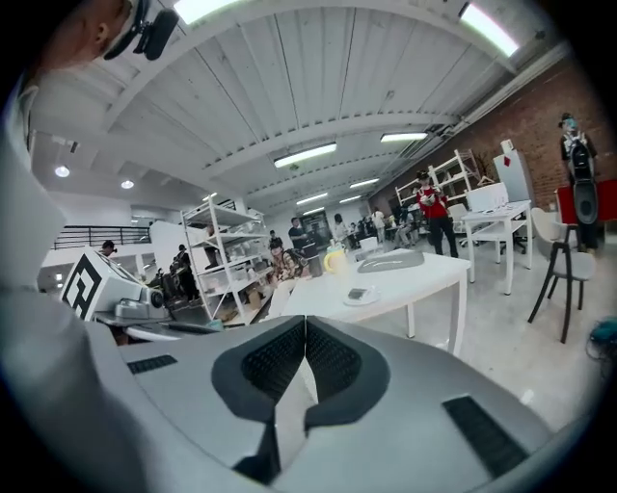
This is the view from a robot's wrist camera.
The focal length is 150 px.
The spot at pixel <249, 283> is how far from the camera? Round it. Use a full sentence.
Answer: The camera depth at the spot at pixel <249, 283> is 2.2 metres.
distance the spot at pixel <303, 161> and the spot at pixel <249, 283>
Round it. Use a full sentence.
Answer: The vector from the spot at pixel <303, 161> to the spot at pixel <249, 283> has a length of 3.0 metres.
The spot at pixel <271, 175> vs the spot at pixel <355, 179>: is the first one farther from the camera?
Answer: no
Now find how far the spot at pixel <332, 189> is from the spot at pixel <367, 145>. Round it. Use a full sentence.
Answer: Measured in 3D, the distance from the spot at pixel <367, 145> to the spot at pixel <332, 189> is 2.1 metres.
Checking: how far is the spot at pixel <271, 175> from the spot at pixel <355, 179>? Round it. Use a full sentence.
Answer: The direct distance between the spot at pixel <271, 175> and the spot at pixel <355, 179> works out to 3.2 metres.
